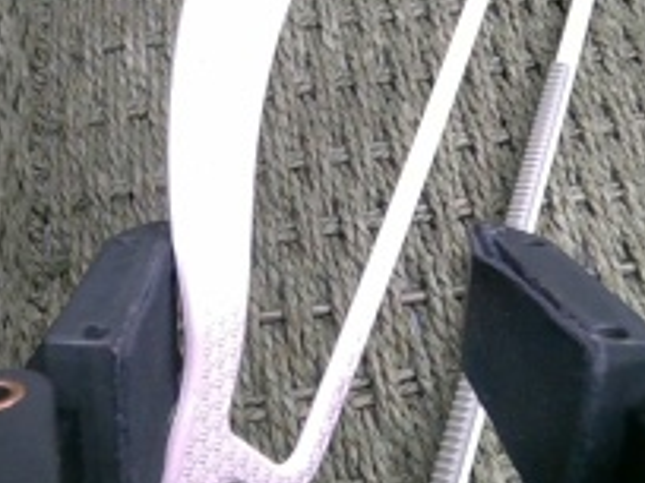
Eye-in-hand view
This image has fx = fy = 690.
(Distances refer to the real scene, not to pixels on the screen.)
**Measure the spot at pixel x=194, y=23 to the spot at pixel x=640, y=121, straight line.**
192 millimetres

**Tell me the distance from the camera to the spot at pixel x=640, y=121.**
229 millimetres

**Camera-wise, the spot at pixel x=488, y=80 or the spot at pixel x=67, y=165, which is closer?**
the spot at pixel x=67, y=165

